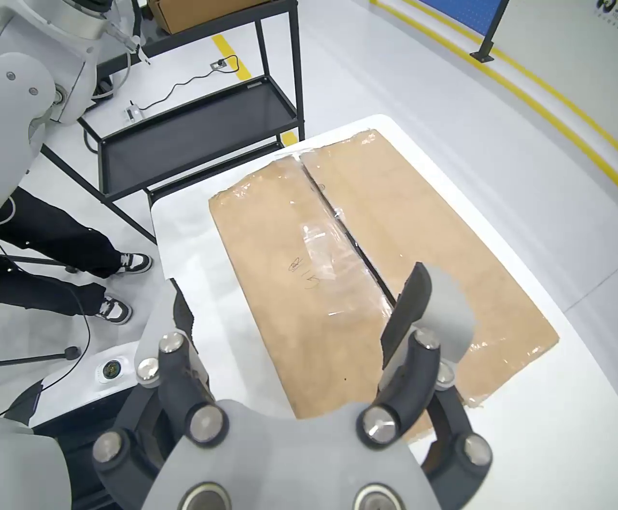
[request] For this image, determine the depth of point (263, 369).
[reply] Roughly 0.350 m from the viewpoint.
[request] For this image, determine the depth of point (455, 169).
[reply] Roughly 1.129 m from the viewpoint.
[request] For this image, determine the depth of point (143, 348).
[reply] Roughly 0.082 m from the viewpoint.
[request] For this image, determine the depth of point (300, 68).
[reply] Roughly 0.656 m from the viewpoint.
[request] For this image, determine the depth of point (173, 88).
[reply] Roughly 1.374 m from the viewpoint.
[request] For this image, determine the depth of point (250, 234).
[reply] Roughly 0.252 m from the viewpoint.
